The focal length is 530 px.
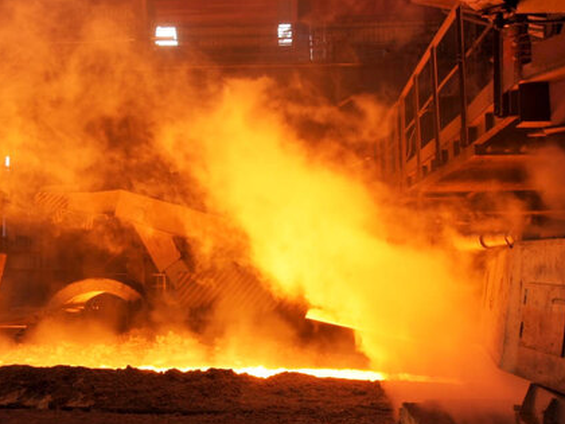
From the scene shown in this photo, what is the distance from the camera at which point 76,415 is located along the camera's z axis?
150 inches

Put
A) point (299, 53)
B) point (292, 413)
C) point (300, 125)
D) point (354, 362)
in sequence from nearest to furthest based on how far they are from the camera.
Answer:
point (292, 413), point (354, 362), point (300, 125), point (299, 53)

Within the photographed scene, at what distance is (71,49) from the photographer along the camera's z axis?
9.18 m

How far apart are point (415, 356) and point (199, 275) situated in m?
3.10

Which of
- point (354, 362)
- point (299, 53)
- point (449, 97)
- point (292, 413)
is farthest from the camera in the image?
point (299, 53)

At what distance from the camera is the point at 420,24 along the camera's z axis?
1169cm

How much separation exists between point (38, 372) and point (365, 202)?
5.08m

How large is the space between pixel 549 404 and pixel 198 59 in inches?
372

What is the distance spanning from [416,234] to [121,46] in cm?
665

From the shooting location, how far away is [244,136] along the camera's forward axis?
331 inches

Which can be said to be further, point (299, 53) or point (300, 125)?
point (299, 53)

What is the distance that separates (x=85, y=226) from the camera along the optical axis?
7.38m

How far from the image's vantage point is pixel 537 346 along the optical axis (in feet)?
11.3

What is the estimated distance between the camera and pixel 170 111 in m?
9.09

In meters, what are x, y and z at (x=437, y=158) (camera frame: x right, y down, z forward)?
(1.37, -0.48, 4.81)

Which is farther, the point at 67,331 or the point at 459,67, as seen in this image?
the point at 67,331

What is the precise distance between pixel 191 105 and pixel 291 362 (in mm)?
4754

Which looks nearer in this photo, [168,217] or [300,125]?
[168,217]

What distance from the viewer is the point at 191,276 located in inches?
297

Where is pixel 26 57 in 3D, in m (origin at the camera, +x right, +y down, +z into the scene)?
(-4.31, -2.61, 8.59)

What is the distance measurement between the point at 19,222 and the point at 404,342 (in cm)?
861

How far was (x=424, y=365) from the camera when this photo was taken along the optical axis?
19.8ft

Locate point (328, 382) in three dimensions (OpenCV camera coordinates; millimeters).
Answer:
(397, 1479, 4615)
